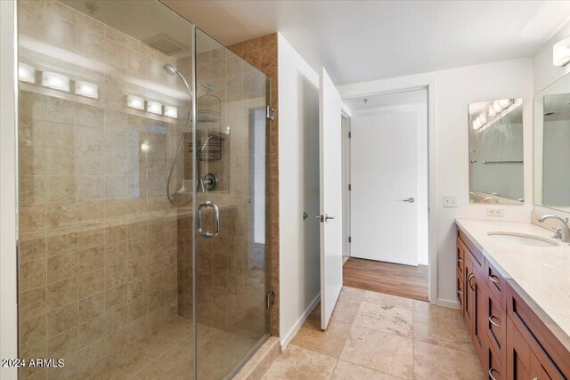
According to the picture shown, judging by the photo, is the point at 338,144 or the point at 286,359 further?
the point at 338,144

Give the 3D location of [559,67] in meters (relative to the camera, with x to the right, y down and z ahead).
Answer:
(1.89, -0.84, 1.80)

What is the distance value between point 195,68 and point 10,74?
89cm

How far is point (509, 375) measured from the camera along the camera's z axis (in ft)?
3.65

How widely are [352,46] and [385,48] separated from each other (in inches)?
10.6

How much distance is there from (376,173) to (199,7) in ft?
9.82

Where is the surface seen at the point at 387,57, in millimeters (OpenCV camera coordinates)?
(875, -1128, 2232)

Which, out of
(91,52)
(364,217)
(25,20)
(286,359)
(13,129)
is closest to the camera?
(13,129)

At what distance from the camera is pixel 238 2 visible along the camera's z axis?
1.53 meters

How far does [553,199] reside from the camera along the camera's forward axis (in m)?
1.92

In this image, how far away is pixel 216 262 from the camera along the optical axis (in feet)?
5.53

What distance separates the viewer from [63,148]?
4.57 feet

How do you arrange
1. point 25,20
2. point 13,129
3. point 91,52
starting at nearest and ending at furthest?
point 13,129 → point 25,20 → point 91,52

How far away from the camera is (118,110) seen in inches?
63.6

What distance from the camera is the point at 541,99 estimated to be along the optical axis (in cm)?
205

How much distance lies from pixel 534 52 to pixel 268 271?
9.07ft

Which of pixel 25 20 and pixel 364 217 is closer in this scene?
pixel 25 20

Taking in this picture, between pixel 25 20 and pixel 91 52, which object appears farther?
pixel 91 52

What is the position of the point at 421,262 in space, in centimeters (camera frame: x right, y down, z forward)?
(192, 103, 369)

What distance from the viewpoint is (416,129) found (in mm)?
3578

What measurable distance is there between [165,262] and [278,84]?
1.50 meters

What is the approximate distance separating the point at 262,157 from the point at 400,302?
2.01 metres

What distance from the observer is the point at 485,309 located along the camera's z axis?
4.89 ft
